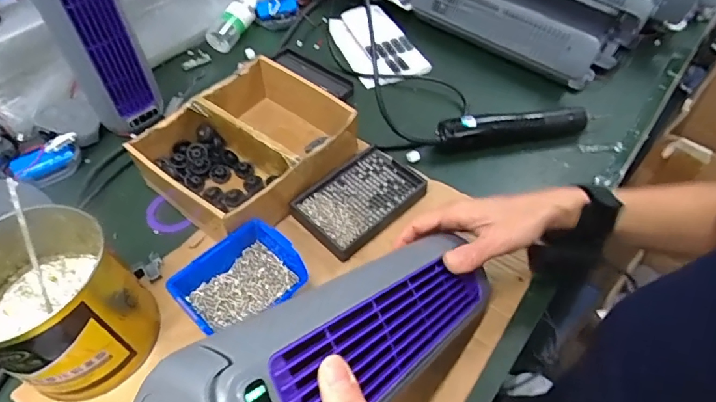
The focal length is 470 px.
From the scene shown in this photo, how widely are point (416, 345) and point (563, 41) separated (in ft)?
1.76

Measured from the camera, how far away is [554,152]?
607mm

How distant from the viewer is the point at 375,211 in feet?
1.71

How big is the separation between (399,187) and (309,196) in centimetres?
10.5

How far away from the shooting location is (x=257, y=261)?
475 mm

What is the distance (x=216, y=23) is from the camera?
2.373 feet

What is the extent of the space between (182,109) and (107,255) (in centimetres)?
21.6

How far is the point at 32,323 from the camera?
0.40 meters

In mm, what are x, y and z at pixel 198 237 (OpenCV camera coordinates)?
(-174, 40, 510)

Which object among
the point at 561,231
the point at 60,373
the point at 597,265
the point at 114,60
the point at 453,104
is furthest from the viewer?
the point at 453,104

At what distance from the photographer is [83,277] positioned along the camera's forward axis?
428 mm

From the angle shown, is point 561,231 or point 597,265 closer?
point 561,231

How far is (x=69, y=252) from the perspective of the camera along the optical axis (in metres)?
0.43

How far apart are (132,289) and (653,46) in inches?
32.80

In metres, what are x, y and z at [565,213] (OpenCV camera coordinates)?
(0.181, 0.011, 0.407)

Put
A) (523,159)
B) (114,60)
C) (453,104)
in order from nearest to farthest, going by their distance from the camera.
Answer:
1. (114,60)
2. (523,159)
3. (453,104)

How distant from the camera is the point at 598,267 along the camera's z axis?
476 mm

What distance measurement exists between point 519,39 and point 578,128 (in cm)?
18.0

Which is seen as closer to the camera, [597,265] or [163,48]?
[597,265]

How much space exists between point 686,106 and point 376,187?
817 mm

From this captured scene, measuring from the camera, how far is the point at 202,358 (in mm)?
202

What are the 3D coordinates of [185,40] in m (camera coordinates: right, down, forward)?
(-0.268, -0.250, 0.724)

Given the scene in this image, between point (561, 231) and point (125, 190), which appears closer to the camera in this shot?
point (561, 231)
